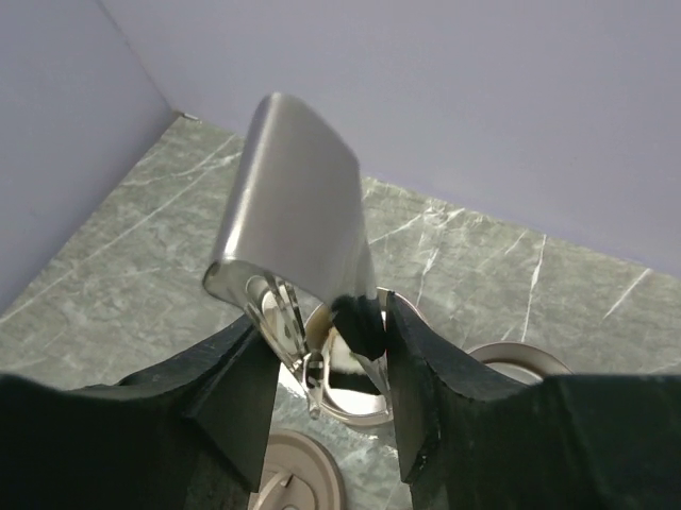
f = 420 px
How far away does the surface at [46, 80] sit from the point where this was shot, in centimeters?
49.9 centimeters
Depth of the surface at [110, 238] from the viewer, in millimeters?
536 millimeters
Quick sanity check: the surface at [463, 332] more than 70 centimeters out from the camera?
no
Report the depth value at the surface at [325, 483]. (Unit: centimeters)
33.5 centimeters
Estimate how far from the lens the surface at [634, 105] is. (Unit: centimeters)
27.3 centimeters
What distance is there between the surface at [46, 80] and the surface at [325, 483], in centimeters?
55.0 centimeters
